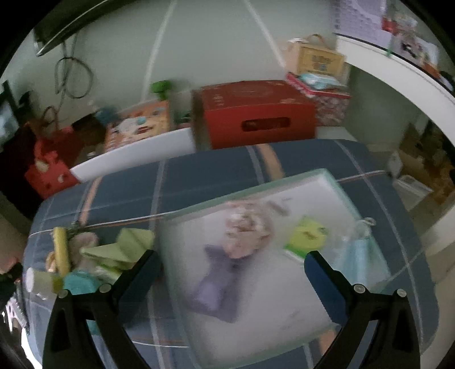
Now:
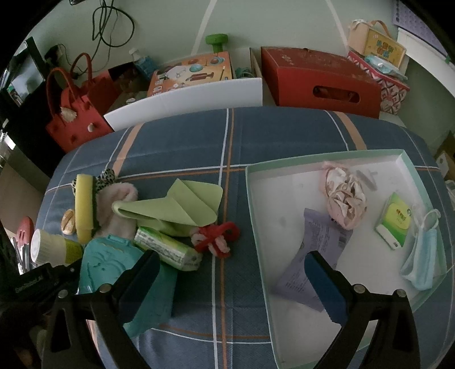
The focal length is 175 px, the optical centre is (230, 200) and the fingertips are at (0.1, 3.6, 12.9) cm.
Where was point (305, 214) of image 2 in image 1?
[204, 249]
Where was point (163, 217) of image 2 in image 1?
[111, 258]
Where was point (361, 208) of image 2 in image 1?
[251, 239]
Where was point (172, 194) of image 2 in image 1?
[120, 240]
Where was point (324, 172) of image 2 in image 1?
[230, 210]
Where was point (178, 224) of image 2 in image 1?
[124, 262]
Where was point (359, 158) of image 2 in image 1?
[270, 189]
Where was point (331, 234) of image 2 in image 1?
[224, 263]
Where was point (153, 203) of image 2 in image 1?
[104, 248]
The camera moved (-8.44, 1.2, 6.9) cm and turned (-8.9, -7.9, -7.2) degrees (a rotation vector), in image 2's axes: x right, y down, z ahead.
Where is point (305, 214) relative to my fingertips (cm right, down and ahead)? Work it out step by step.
In image 1: (204, 249)
Lens distortion: too large to triangulate
Depth by eye ≈ 16.8 cm
Right of the camera ≈ 7.8 cm
Down from the camera ≈ 1.5 cm
From the fingertips = (right, down, depth) − fingertips = (7.8, 1.5, 16.8) − (0.1, 3.6, 12.9) = (7.7, -2.1, 3.9) cm
Between the fingers? no
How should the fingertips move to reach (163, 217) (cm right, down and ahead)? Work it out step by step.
In image 1: (111, 258)
Lens distortion: too large to triangulate
Depth by eye ≈ 16.4 cm
Right of the camera ≈ -6.6 cm
Down from the camera ≈ 1.7 cm
From the fingertips = (right, down, depth) − fingertips = (-6.6, 1.7, 16.4) − (0.1, 3.6, 12.9) = (-6.7, -1.9, 3.5) cm
Between the fingers? no
